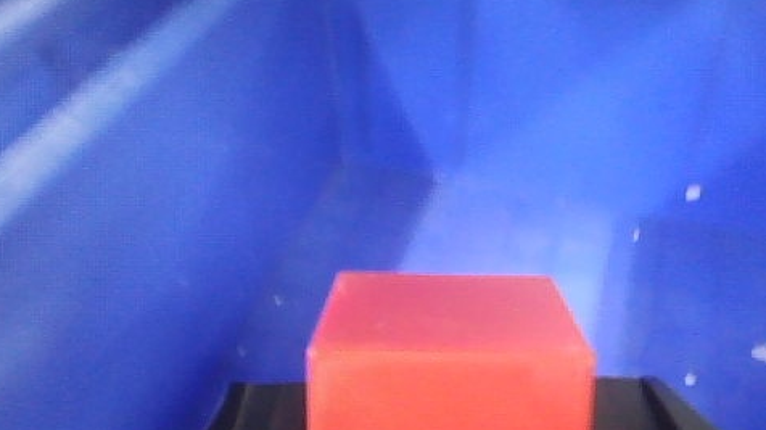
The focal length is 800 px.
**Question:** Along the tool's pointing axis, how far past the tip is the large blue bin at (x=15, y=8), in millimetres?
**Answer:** 258 mm

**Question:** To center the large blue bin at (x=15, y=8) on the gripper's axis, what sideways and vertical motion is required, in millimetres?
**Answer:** 181 mm left, 30 mm up

